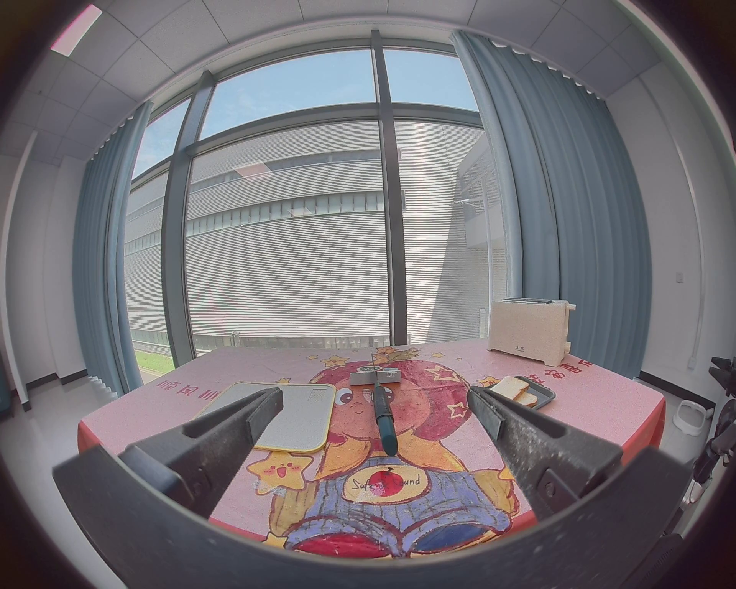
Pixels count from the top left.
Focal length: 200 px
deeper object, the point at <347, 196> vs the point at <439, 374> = the point at <347, 196>
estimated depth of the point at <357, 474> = 7.9in
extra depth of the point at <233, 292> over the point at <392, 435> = 33.4in
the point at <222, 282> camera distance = 42.1in
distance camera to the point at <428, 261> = 39.0in
